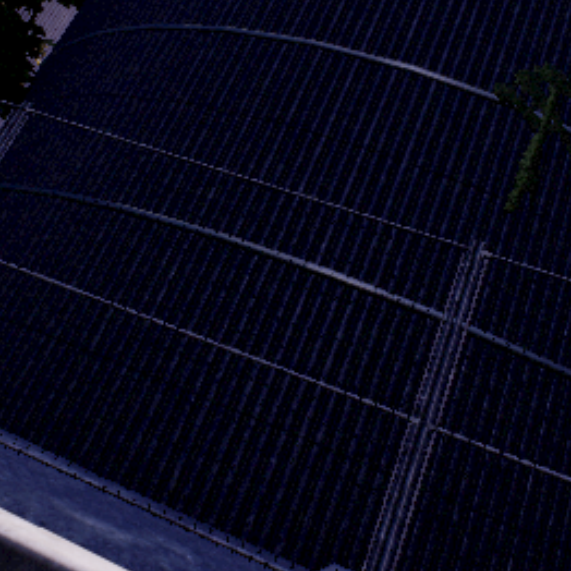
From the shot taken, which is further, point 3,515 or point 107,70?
point 107,70

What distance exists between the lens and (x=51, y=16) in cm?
2194

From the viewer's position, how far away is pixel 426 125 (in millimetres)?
8873

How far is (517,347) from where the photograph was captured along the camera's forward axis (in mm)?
8305

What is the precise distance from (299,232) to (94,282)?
8.77 ft

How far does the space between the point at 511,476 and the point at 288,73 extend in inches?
227

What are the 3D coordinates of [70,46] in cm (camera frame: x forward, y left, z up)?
(1252, 392, 443)

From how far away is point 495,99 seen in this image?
893cm

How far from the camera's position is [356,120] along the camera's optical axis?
8.97m

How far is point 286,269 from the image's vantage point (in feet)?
27.9

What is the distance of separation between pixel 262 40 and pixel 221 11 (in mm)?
1037

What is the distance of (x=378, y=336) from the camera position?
823 cm

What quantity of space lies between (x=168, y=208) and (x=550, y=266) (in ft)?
16.1

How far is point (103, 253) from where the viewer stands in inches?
362

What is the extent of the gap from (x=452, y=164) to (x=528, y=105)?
4.74 feet

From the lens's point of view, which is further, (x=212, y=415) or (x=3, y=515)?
(x=212, y=415)

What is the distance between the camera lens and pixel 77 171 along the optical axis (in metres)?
10.1

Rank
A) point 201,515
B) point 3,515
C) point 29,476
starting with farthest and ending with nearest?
1. point 201,515
2. point 29,476
3. point 3,515

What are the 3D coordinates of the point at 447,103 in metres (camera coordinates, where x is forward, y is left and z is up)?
(8.95, -2.19, 2.47)

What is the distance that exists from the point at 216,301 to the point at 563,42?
19.7 feet

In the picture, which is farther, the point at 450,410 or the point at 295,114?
the point at 295,114

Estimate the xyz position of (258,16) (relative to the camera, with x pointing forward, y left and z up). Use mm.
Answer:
(9932, 405, 4046)

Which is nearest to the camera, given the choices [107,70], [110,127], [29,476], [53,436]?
[29,476]
